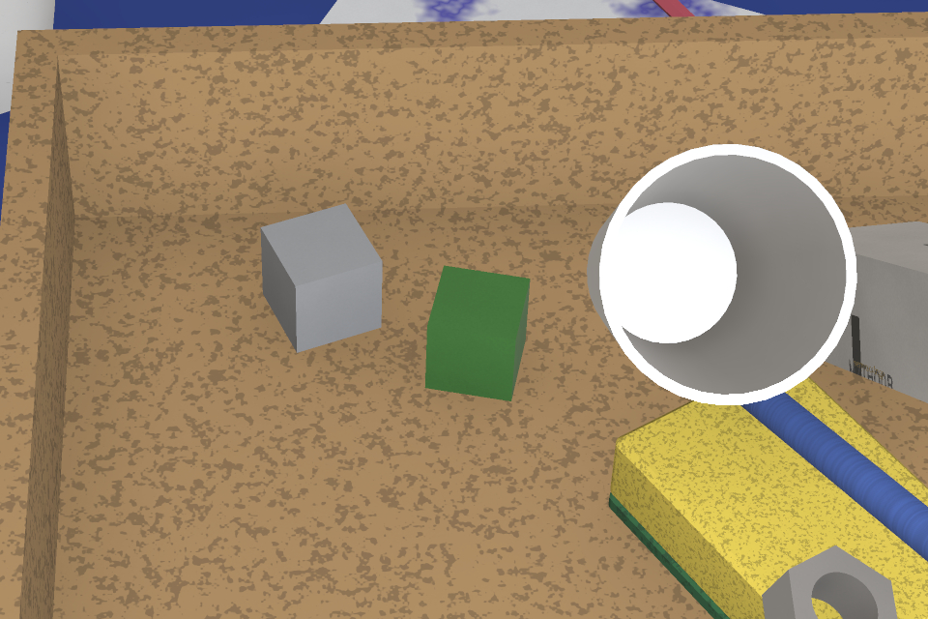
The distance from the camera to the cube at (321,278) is 77 cm.
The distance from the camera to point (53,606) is 71 cm.
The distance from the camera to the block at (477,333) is 76 cm.
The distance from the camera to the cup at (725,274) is 76 cm.
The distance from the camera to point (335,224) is 79 cm.
